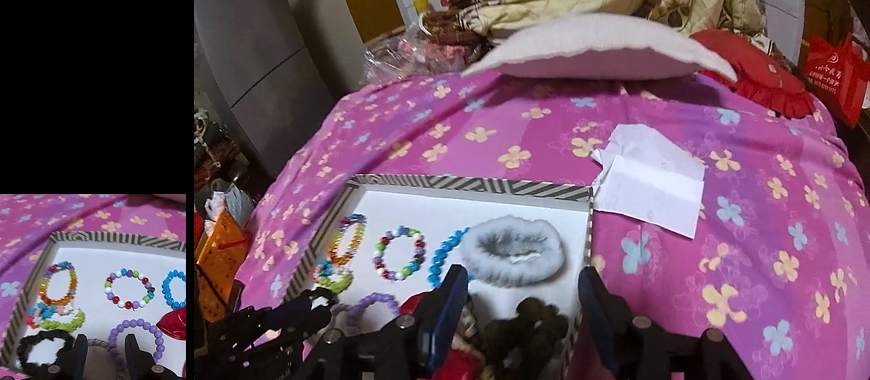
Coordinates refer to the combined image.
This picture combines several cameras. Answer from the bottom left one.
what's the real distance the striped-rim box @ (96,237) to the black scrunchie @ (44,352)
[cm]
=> The distance is about 19.6 centimeters.
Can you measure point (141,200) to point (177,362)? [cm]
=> Estimated: 44.8 centimeters.
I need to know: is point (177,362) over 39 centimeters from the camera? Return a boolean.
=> False
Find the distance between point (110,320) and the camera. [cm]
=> 19.9 centimeters, roughly.
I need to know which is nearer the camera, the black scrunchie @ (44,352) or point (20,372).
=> Should be point (20,372).
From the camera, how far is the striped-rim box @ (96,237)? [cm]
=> 26.5 centimeters, roughly.
